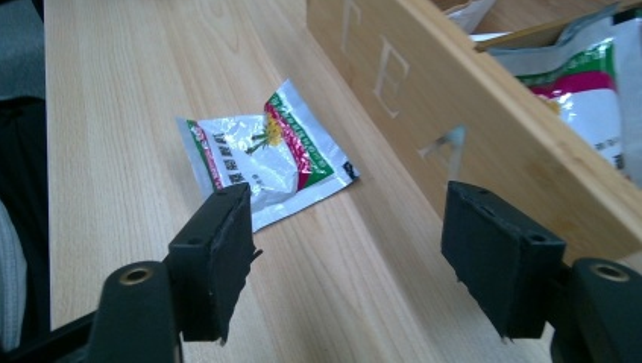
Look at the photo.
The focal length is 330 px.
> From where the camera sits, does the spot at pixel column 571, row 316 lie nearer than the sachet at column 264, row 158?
yes
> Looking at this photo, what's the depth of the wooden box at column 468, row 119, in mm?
126
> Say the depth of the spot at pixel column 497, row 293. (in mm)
76
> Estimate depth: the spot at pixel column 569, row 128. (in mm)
101
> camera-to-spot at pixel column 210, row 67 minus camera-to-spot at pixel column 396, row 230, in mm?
63
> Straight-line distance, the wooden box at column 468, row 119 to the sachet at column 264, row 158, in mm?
103
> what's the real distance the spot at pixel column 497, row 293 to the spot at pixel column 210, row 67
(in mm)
217
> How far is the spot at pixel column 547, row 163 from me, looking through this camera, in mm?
101
